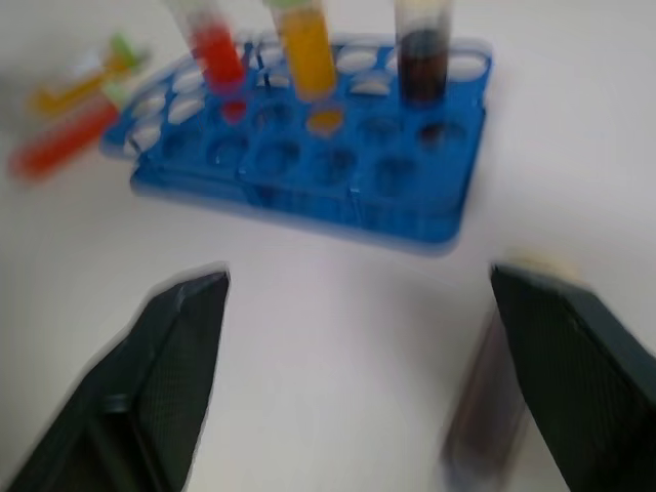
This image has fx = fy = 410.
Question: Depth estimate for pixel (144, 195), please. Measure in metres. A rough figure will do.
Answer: 0.30 metres

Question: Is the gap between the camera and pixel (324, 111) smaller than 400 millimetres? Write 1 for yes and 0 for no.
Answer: 1

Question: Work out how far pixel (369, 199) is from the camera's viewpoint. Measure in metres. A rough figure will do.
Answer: 0.21 metres

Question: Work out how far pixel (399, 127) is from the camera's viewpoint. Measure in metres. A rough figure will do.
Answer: 0.24 metres

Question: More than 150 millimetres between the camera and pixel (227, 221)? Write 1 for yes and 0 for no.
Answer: 1

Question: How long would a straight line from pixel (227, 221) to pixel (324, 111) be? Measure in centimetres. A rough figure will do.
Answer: 10 centimetres

